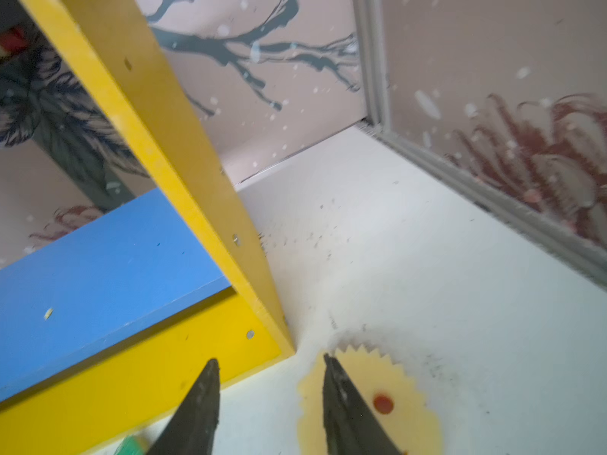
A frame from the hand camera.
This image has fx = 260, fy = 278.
Q1. Along the tool's pointing axis, how far past the tip is the yellow underside at (128, 386)? (in metres)
A1. around 0.134 m

Q2. Should the arm shift up or down, in the image from its camera, to be aimed at the yellow underside at (128, 386)?
A2. down

Q3. Is the yellow underside at (128, 386) left or right of the robot hand?
A3. left

